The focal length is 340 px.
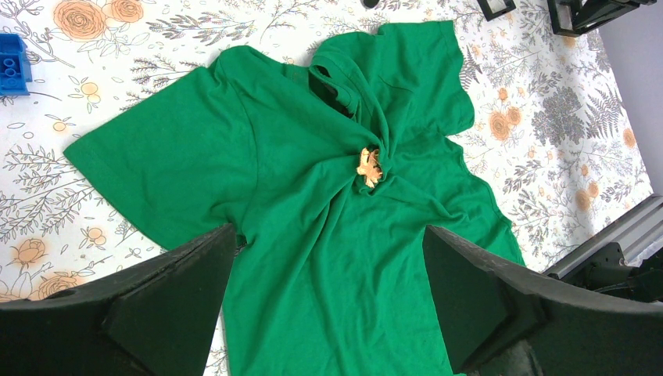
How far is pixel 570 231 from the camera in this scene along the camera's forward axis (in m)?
0.552

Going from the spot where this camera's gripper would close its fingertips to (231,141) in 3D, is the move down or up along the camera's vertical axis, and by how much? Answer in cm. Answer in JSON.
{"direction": "up", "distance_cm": 6.9}

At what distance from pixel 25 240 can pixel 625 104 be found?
3.153ft

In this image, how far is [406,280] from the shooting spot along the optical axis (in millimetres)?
406

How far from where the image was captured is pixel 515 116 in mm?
533

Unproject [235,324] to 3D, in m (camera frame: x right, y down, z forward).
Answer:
(-0.093, 0.127, 0.320)

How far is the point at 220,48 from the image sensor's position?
35.3 cm

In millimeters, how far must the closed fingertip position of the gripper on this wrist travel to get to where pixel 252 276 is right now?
207

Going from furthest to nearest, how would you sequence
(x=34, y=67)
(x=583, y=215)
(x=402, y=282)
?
(x=583, y=215)
(x=402, y=282)
(x=34, y=67)

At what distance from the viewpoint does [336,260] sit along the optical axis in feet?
1.217

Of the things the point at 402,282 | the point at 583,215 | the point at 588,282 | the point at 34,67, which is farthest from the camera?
the point at 583,215

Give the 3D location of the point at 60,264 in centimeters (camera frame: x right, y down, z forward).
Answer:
(-22.7, 6.0, 27.6)

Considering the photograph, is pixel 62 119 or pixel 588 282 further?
pixel 588 282

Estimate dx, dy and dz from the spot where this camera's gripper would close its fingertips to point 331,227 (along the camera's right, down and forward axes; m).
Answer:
(0.000, 0.020, 0.216)

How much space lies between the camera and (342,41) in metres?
0.406

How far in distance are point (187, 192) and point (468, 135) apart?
0.383 meters

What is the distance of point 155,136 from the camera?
0.313m

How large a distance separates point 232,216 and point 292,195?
0.061m

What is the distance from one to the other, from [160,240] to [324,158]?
0.601 ft

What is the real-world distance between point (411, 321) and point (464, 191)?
18.5cm

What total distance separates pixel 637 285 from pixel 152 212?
615mm

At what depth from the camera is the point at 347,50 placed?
0.406 m

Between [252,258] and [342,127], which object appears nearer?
[252,258]

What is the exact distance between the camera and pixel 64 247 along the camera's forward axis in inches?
10.97

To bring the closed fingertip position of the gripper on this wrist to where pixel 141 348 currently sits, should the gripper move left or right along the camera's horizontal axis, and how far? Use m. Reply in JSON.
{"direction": "left", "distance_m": 0.043}

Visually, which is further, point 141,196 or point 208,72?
point 208,72

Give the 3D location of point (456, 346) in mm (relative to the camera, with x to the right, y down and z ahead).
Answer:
(40, 51, 110)
